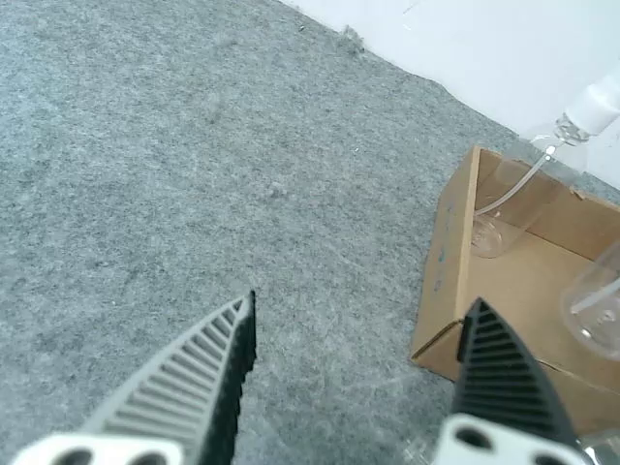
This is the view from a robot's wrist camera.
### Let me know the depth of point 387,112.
407 mm

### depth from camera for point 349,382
235 mm

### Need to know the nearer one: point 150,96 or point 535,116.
point 150,96

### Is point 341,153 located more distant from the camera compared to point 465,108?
no

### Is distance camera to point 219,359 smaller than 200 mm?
yes

